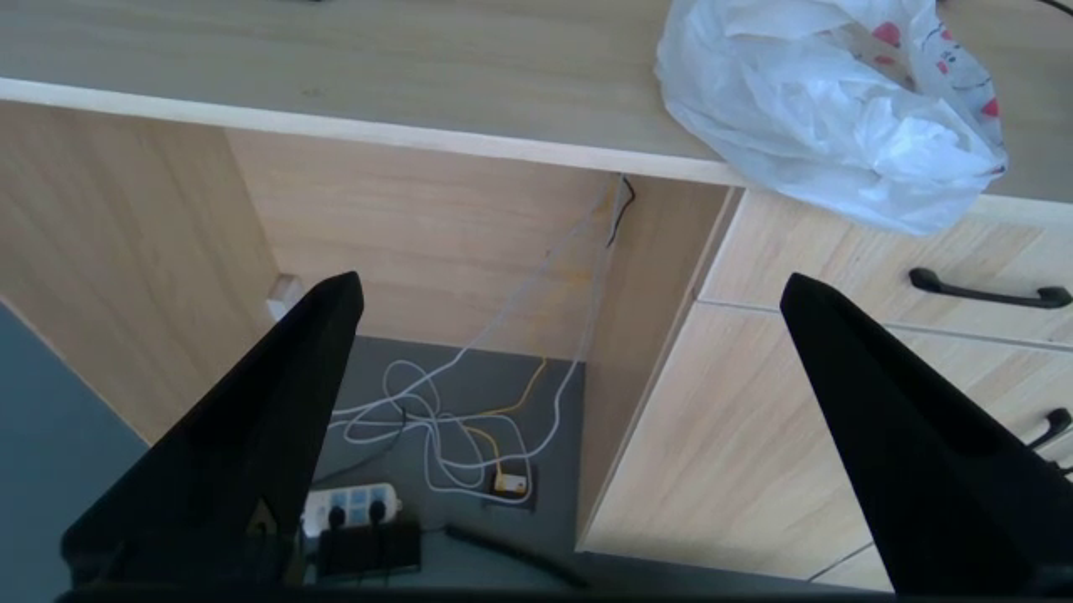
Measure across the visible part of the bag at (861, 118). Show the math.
True span ≈ 25.3 cm
Edge pixels: (673, 118), (1000, 118)
Apparent span = 1000 - 673 = 327 px
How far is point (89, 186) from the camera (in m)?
0.720
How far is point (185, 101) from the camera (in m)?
0.405
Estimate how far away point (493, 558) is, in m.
1.108
